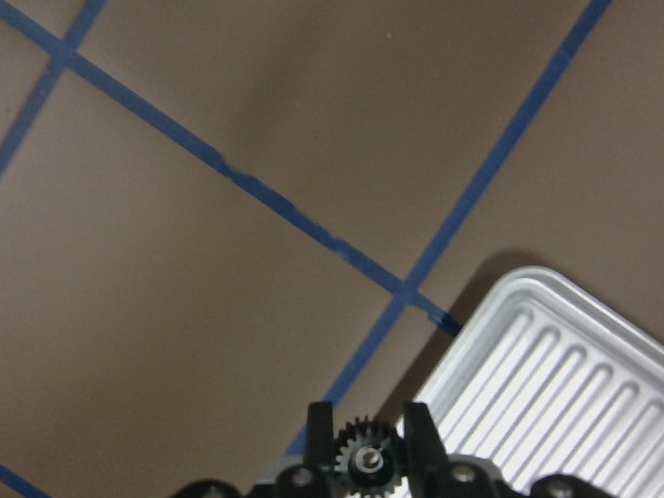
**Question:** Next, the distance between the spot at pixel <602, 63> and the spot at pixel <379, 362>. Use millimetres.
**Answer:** 216

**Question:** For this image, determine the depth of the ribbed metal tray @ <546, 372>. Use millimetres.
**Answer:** 302

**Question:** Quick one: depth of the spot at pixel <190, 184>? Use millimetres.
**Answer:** 297

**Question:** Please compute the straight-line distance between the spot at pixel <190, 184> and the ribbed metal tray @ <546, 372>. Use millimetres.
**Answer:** 240

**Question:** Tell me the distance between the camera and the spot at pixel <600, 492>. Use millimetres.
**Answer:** 103

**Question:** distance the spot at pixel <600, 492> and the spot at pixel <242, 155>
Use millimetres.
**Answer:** 244

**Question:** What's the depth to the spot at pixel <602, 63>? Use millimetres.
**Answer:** 287

